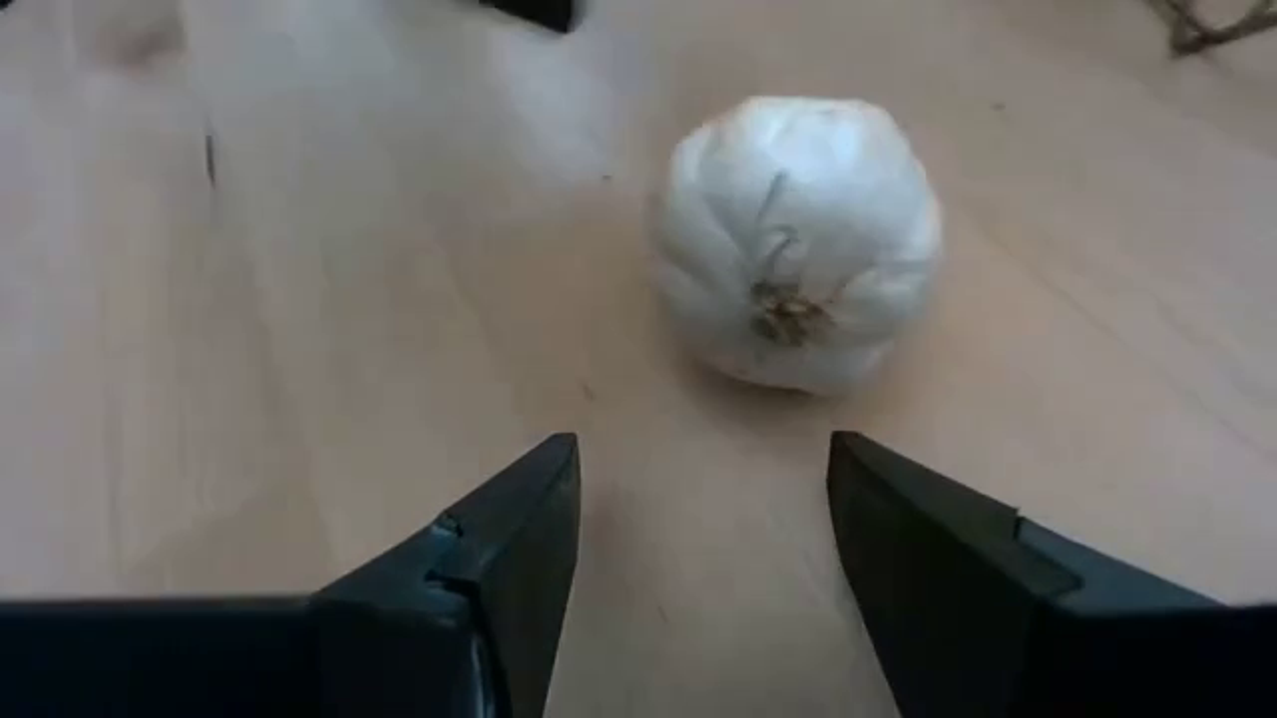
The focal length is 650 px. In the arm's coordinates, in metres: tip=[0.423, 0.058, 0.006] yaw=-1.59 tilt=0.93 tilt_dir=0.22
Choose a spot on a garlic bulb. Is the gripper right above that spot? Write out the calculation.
Garlic bulb: pixel (801, 208)
Going straight down, the gripper lands at: (713, 485)
Error right in the picture ≈ 0.023 m
Error up in the picture ≈ 0.020 m
Picture right, in the arm's axes = (cos(yaw), sin(yaw)) = (cos(-1.59), sin(-1.59)) = (-0.019, -1.000)
Picture up, in the arm's axes = (-sin(yaw), cos(yaw)) = (1.000, -0.019)
Move = error right · picture right + error up · picture up = 0.023 · (-0.019, -1.000) + 0.020 · (1.000, -0.019) = (0.020, -0.023) m
Goal = tip + move = (0.423, 0.058) + (0.020, -0.023) = (0.443, 0.035) m
Distance to move = √(0.020² + (-0.023)²) = 0.030 m
Lined up (within 0.02 m)? 0.030 ≥ 0.02, so no
